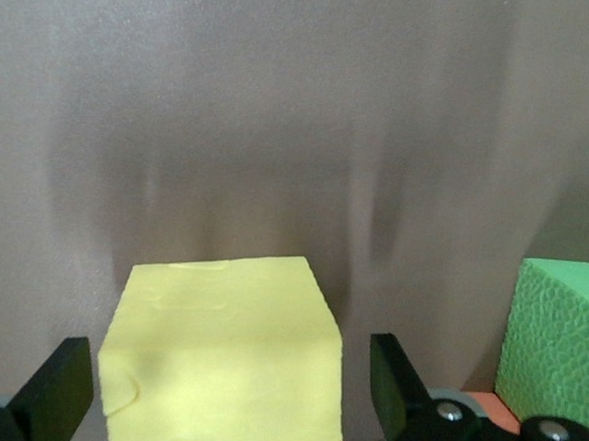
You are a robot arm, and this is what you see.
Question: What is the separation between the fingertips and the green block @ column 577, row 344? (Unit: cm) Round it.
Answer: Estimated at 12 centimeters.

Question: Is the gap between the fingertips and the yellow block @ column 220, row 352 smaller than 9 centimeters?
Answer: Yes

